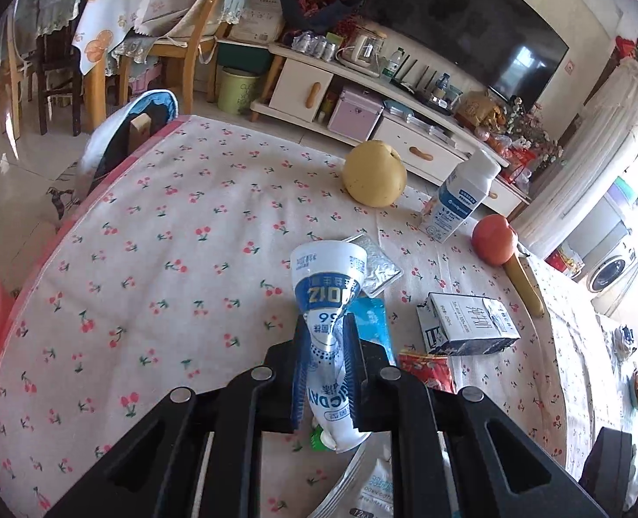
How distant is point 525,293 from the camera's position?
32.4 centimetres

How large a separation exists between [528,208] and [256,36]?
6.433 feet

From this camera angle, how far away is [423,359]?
202mm

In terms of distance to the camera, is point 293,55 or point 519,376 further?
point 293,55

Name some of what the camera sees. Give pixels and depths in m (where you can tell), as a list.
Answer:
- television screen (475, 25)
- tabletop (165, 240): 0.200 m

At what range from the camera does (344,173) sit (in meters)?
0.314

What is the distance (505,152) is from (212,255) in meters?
1.663

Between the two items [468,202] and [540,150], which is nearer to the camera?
[468,202]

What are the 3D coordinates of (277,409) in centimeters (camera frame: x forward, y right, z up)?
(6.4, -1.1, -4.1)

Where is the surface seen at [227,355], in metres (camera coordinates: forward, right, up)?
(0.166, -0.062, -0.065)

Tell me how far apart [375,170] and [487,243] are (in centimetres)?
21.2

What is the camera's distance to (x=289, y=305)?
208mm

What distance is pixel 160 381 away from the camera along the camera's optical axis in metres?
0.136

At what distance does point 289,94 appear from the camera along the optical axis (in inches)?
45.04

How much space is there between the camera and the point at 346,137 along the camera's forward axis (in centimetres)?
125.7

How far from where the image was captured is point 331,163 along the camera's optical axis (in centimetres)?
36.6

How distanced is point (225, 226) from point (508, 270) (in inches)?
16.19
